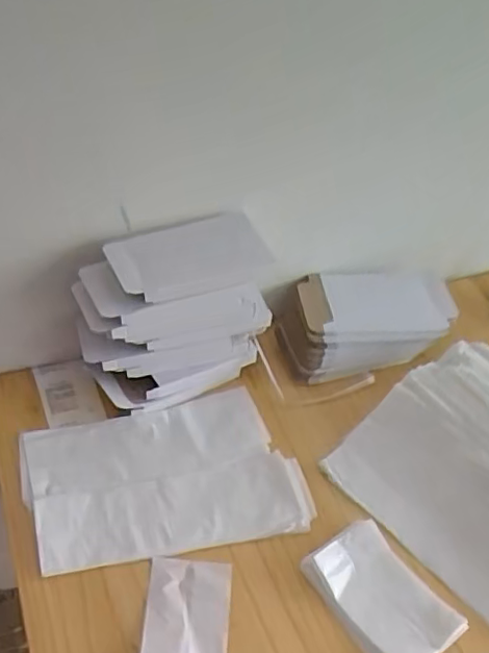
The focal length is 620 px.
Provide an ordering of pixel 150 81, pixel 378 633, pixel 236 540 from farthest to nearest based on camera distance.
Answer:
pixel 236 540, pixel 378 633, pixel 150 81

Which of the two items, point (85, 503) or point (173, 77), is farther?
point (85, 503)

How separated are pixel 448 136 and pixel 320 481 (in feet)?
1.27

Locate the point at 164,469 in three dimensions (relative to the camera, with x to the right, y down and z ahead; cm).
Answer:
(-8.0, 14.4, 60.3)

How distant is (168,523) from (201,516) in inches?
1.29

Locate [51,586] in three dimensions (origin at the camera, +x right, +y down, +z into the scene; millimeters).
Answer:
(-171, 229, 511)

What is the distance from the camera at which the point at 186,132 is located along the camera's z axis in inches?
19.92

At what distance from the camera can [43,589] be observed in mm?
508

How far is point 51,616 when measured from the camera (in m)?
0.49

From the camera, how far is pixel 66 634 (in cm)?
48.3

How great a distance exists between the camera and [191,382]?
664 millimetres

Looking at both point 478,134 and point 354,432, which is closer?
point 354,432

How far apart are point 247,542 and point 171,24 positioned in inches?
16.27

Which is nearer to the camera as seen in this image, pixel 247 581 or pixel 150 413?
pixel 247 581

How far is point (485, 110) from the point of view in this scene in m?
0.69

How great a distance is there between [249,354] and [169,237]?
156mm

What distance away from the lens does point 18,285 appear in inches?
24.31

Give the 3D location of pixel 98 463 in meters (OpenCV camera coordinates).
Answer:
(-0.148, 0.139, 0.602)

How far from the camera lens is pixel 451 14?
1.821ft

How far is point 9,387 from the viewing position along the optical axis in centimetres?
65.6

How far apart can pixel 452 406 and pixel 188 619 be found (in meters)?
0.33

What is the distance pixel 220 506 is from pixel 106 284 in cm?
24.8

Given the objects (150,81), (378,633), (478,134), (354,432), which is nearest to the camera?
(150,81)
